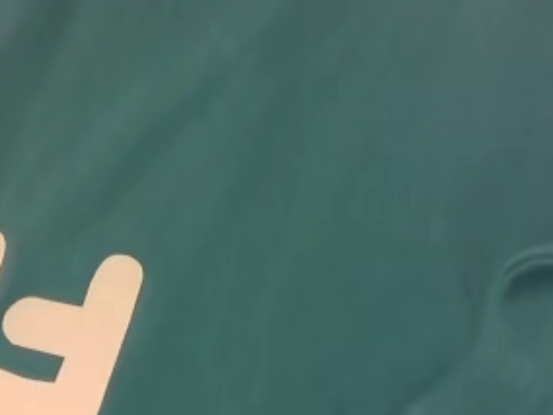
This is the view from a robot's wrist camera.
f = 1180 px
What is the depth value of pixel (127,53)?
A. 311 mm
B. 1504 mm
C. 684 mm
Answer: A
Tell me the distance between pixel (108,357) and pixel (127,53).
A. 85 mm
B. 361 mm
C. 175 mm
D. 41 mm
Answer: A
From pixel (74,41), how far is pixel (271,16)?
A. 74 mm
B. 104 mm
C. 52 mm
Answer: C
